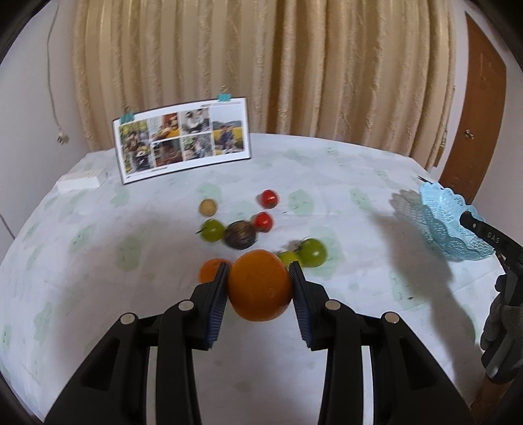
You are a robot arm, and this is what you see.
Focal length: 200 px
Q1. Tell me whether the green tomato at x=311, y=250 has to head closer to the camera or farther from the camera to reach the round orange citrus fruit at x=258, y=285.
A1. Closer.

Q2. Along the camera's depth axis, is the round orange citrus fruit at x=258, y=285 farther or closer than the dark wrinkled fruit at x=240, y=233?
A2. Closer.

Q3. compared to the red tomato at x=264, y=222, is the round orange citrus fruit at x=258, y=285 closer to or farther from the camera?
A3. Closer.

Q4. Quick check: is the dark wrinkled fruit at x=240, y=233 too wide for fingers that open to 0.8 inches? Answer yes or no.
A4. Yes.

